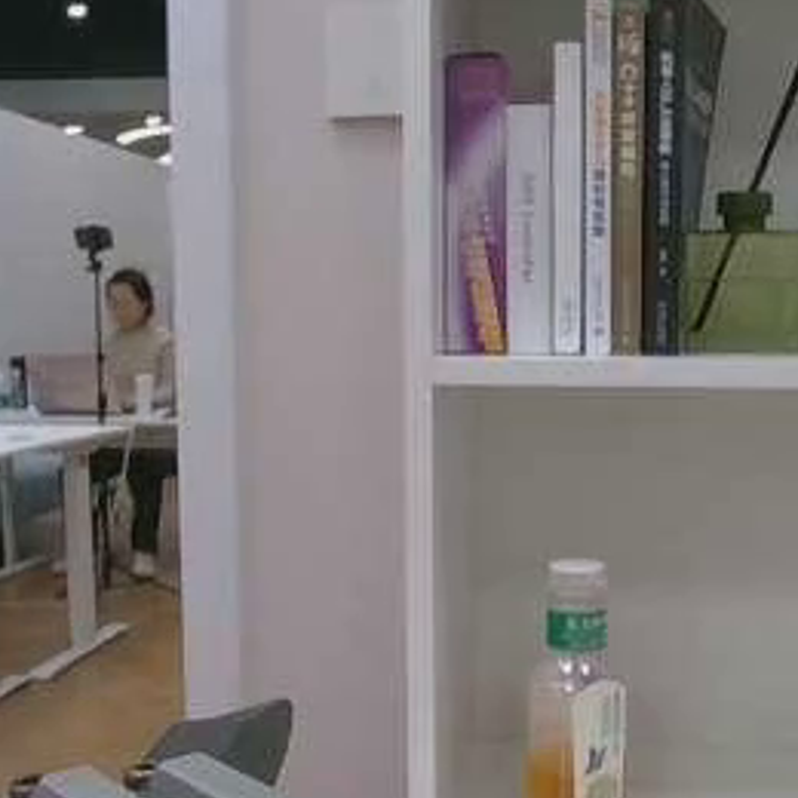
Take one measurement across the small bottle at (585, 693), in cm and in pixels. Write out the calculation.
Physical span ≈ 6.2 cm
Opposite edges: (531, 692), (623, 695)
Span in the image = √((623 − 531)² + (695 − 692)²) = 92 px
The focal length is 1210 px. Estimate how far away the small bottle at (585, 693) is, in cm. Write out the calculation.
Distance from the camera = focal length × physical span / span in the image = 1210 × 6.2 / 92 = 81.5 cm
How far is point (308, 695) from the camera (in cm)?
106.0
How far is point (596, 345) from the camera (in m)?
0.822
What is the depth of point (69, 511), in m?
3.613
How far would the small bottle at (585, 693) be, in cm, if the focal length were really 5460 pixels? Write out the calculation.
Distance from the camera = focal length × physical span / span in the image = 5460 × 6.2 / 92 = 368.0 cm
